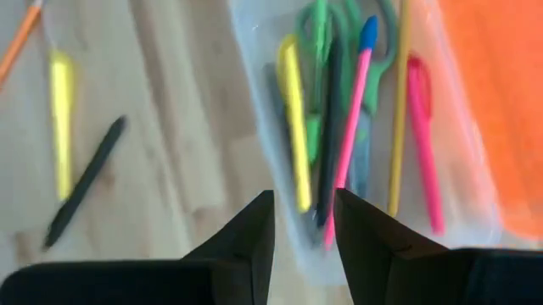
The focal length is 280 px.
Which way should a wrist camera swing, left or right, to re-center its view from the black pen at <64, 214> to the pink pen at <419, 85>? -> right
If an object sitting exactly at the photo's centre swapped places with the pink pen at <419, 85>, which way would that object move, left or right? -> right
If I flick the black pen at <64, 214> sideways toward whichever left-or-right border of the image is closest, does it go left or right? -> left
